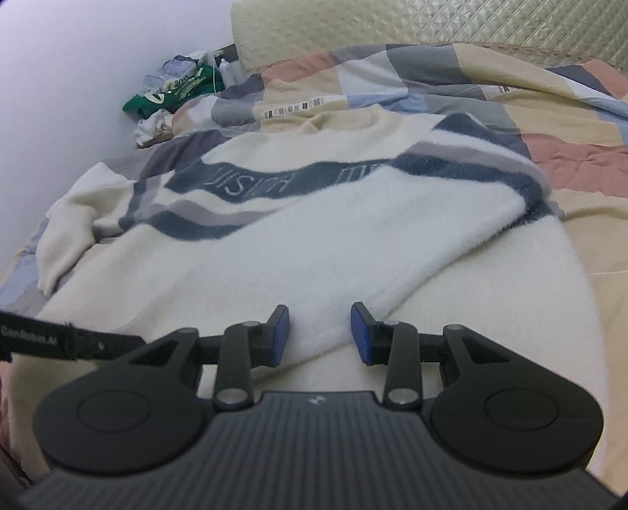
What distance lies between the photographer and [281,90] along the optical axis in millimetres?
695

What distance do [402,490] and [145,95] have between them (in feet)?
4.933

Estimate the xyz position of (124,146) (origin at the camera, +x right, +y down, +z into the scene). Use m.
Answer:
(-0.873, -0.471, 1.025)

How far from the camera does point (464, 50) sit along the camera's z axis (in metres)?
0.489

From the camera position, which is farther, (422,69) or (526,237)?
(422,69)

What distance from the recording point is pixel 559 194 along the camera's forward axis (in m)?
0.243

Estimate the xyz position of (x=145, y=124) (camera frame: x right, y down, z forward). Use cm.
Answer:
(-77.1, -56.2, 102.8)

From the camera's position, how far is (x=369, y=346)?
0.101 m

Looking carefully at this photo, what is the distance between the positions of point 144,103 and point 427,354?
1.422m

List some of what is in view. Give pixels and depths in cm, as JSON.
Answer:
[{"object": "patchwork quilt", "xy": [490, 82], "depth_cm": 48.9}, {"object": "quilted headboard", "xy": [431, 31], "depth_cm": 79.5}]

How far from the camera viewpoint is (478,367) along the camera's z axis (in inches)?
2.50

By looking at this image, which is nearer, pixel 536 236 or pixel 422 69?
pixel 536 236

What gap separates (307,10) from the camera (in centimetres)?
82.8

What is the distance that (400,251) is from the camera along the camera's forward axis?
6.74 inches

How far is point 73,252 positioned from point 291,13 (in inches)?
42.04

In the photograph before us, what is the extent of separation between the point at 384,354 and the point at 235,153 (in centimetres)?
44.5

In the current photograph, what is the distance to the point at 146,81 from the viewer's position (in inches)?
40.25

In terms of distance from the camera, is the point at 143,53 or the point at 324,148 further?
the point at 143,53
